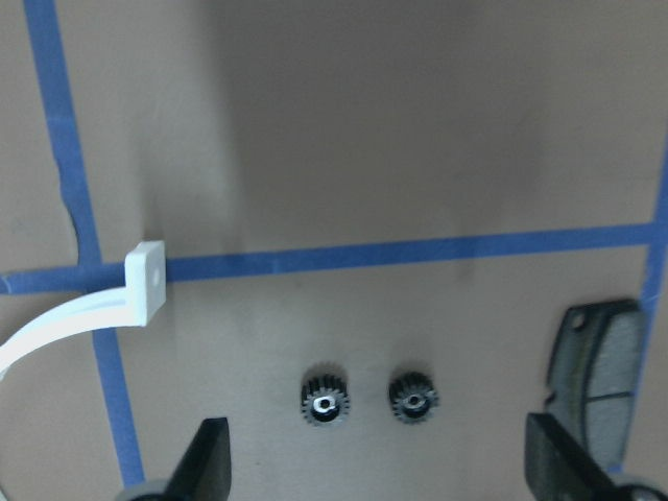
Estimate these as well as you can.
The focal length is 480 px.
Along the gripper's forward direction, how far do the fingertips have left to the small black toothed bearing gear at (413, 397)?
0.083 m
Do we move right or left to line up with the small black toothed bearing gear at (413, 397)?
right
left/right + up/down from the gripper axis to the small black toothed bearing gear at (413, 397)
right by 0.027 m, then down by 0.025 m
